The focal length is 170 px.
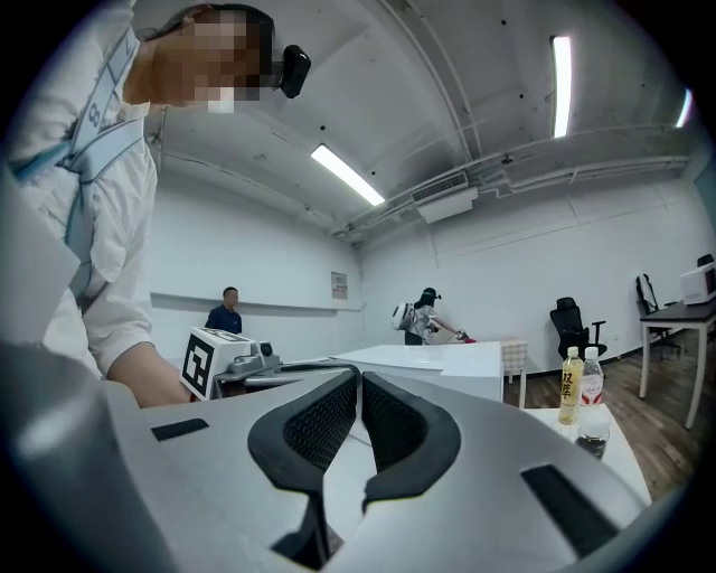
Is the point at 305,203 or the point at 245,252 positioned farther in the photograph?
the point at 305,203

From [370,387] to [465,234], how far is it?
3121 millimetres

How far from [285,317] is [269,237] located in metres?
1.234

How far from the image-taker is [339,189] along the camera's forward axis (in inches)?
98.10

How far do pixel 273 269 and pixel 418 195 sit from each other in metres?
2.409

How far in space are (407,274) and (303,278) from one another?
1872mm

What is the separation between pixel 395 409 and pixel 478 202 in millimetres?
3400

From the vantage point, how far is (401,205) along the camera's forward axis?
265.5cm

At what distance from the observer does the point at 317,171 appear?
6.929 ft

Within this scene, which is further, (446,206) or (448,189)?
(446,206)

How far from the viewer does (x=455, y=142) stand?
67.07 inches

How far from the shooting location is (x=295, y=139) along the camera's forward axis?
1.577m

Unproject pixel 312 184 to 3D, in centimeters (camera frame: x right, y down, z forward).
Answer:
(-70.8, -155.5, 232.1)

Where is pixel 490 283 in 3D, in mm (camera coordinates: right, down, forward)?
(1995, -27, 2188)

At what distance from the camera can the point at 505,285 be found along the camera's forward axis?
2048mm

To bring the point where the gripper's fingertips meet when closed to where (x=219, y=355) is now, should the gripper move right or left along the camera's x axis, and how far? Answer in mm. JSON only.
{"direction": "left", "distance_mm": 135}

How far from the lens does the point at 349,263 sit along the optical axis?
361.4 centimetres

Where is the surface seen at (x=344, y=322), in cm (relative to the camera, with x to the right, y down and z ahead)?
(-29.2, 73.6, 326.6)

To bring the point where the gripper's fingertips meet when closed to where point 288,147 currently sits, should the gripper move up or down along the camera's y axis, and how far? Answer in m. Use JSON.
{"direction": "up", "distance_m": 1.784}

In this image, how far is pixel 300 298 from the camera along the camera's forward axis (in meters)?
2.623

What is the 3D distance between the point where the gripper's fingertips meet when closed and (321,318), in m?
2.922

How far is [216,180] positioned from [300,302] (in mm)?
2196

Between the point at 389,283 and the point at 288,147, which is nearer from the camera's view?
the point at 288,147

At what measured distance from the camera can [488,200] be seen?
225.6 centimetres

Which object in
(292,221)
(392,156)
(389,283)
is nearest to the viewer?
(392,156)

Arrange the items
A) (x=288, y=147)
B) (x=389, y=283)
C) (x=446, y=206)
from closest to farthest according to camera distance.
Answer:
(x=288, y=147) < (x=446, y=206) < (x=389, y=283)

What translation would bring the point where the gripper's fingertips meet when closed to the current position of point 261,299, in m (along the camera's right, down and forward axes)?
(-1.341, 0.139, 2.038)
